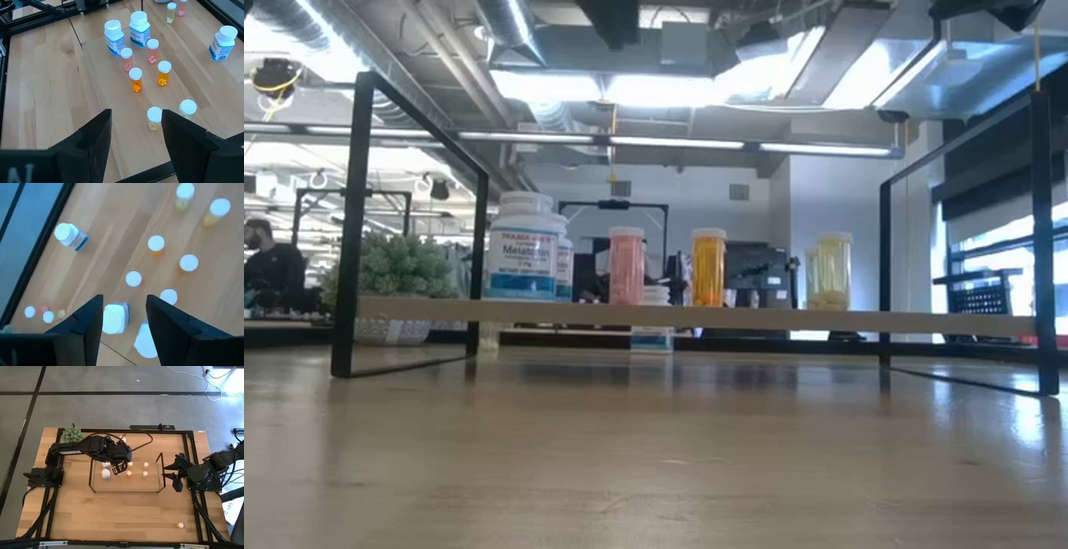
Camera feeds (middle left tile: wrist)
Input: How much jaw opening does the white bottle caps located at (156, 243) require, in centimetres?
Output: 2.7
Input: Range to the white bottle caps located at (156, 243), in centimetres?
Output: 27.5
